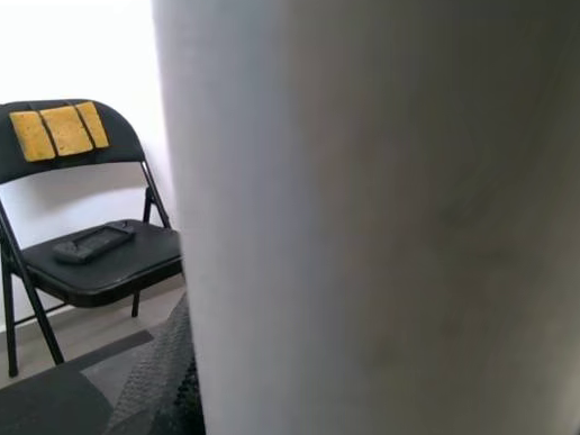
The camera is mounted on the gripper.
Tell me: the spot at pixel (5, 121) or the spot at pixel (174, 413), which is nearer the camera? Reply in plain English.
The spot at pixel (174, 413) is closest.
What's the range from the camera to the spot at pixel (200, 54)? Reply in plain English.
49 millimetres, roughly.
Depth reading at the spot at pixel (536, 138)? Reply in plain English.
Around 45 millimetres.
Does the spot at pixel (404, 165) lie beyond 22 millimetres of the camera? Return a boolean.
True
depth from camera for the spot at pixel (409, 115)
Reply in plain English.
Around 44 millimetres.
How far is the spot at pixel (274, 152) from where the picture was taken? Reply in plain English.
About 49 millimetres from the camera.
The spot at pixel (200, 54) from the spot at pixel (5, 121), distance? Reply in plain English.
I'd say 1174 millimetres.
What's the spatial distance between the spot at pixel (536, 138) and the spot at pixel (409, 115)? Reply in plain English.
13 millimetres or so.
